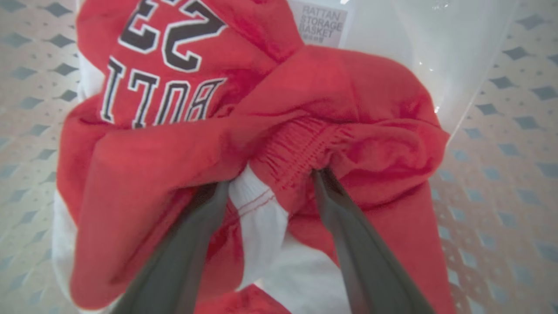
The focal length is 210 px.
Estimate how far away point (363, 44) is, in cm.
9.8
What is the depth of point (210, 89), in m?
0.089
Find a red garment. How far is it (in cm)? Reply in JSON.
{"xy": [270, 108], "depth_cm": 8.6}
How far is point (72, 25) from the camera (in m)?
0.086
